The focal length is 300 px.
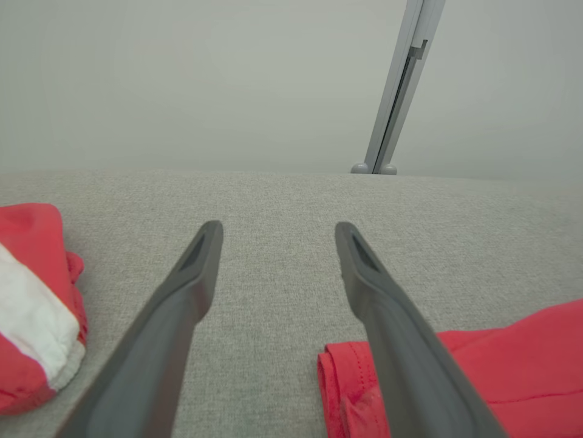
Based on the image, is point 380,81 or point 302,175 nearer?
point 302,175

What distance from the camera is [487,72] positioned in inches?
23.64

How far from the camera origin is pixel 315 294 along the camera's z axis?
211 millimetres

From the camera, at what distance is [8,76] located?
527 millimetres

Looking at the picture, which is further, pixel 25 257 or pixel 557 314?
pixel 557 314

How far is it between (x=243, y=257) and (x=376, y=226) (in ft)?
0.427

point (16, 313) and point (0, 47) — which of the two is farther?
point (0, 47)

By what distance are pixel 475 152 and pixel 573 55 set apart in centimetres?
26.3

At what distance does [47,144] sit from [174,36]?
37.0cm

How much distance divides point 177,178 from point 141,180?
0.039 metres

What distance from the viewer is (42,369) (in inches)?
5.30

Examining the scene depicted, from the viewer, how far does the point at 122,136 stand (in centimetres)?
62.1

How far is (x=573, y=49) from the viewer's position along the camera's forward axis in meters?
0.580

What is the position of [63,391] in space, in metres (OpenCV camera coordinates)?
(-0.116, 0.088, 0.148)

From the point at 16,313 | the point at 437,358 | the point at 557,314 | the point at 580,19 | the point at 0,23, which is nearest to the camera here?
the point at 437,358

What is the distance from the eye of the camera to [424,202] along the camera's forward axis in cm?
33.1

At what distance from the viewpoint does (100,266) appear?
8.51 inches

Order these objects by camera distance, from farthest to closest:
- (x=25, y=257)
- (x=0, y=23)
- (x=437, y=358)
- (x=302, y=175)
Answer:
1. (x=0, y=23)
2. (x=302, y=175)
3. (x=25, y=257)
4. (x=437, y=358)

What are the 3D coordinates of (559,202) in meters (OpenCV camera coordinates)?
(0.336, -0.020, 0.366)

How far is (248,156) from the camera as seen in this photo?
2.211 ft

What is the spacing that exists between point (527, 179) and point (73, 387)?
3.222 feet

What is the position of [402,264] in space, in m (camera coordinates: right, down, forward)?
(0.090, 0.037, 0.242)

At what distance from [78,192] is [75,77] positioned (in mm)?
386
